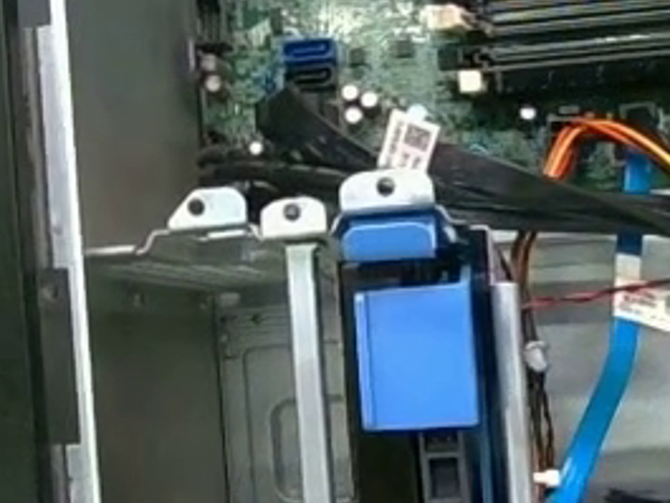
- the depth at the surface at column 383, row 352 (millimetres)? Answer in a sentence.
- Along the camera's viewing axis, the surface at column 383, row 352 is 185 mm out.
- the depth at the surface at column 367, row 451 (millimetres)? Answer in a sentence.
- Along the camera's viewing axis, the surface at column 367, row 451 is 189 mm out.
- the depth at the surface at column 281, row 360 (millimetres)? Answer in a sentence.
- Along the camera's viewing axis, the surface at column 281, row 360 is 347 mm out.
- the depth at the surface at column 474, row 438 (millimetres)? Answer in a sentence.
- Along the camera's viewing axis, the surface at column 474, row 438 is 186 mm out.
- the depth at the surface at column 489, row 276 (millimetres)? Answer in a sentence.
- Along the camera's viewing axis, the surface at column 489, row 276 is 194 mm out.
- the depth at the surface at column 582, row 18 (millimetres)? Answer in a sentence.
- Along the camera's viewing axis, the surface at column 582, row 18 is 316 mm out.
